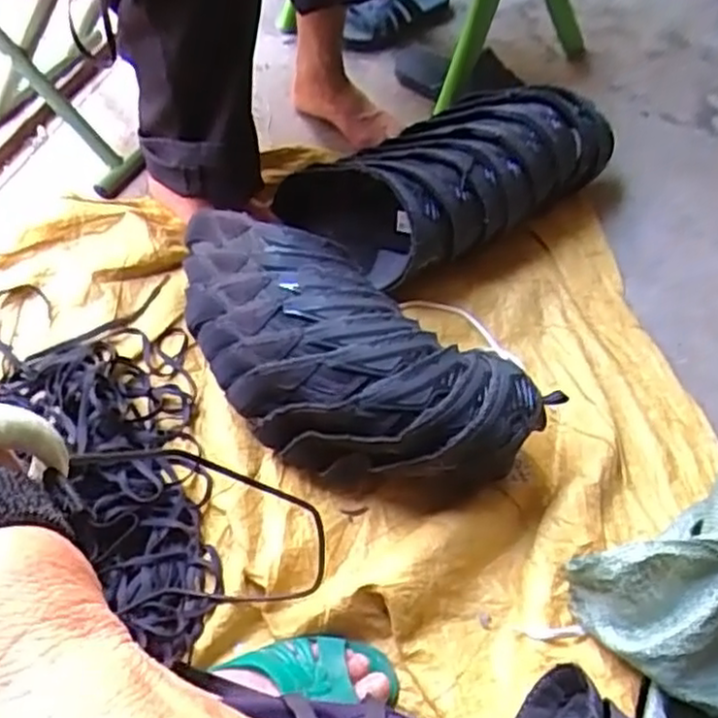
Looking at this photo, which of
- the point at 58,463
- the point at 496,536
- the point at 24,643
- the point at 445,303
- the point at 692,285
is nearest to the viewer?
the point at 24,643

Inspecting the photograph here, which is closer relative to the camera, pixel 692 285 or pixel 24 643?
pixel 24 643

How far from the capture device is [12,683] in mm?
171

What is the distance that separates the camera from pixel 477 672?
26.80 inches

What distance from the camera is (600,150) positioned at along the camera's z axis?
3.301 feet

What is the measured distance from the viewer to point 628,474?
79.3 cm

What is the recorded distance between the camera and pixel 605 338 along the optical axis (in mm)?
902

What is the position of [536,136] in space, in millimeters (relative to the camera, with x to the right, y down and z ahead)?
(216, -271, 902)

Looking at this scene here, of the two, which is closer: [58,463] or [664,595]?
[58,463]

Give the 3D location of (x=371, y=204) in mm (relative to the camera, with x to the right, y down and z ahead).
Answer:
(15, -188, 897)

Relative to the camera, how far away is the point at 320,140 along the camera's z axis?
3.525 ft

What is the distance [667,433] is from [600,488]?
0.470 feet

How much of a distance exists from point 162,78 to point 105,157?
0.246 m

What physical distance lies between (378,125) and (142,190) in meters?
0.352

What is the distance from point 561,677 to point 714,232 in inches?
27.93

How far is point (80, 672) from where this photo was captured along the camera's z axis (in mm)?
177

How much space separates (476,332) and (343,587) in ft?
1.180

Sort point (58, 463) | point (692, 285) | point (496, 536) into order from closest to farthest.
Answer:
point (58, 463), point (496, 536), point (692, 285)

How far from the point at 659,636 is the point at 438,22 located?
1.066m

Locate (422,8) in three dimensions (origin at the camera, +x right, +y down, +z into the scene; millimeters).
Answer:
(111, -612, 1293)

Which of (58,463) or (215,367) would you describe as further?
(215,367)

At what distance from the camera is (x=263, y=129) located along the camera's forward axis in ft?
3.429

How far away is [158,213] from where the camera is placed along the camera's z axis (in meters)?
0.962
